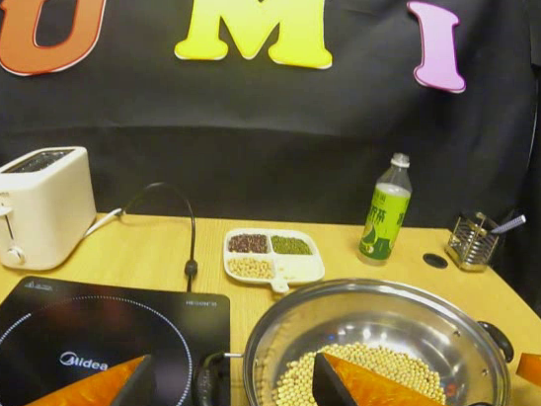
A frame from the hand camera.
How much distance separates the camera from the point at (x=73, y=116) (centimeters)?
55 centimeters
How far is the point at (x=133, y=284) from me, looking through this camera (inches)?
15 inches
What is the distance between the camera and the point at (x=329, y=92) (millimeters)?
636 millimeters
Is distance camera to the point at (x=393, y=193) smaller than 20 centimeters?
no
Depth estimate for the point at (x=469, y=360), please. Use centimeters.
24 centimeters
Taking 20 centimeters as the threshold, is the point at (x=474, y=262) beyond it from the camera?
yes
